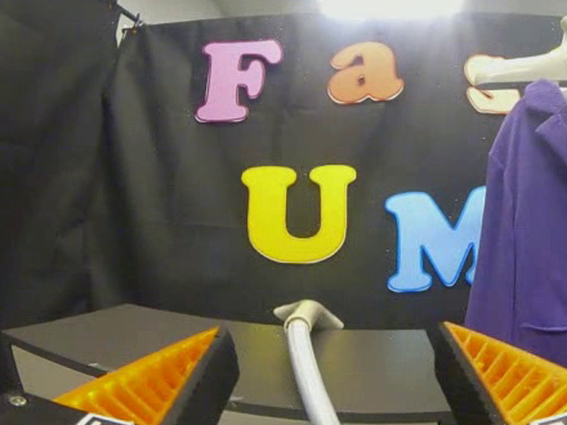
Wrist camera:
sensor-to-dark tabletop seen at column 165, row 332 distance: 57.0 cm
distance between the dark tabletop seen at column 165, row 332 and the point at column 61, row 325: 15.7 cm
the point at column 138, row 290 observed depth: 109.1 cm
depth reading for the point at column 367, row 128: 116.4 cm
